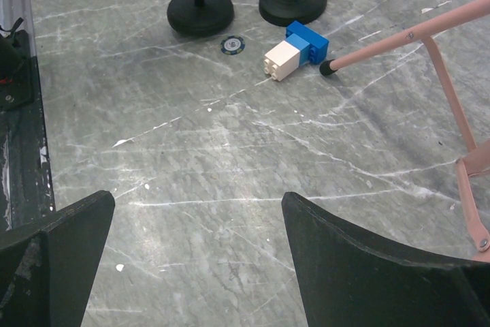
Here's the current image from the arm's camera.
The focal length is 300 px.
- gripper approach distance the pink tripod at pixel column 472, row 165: 3.8 in
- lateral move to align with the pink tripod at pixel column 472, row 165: 10.2 in right
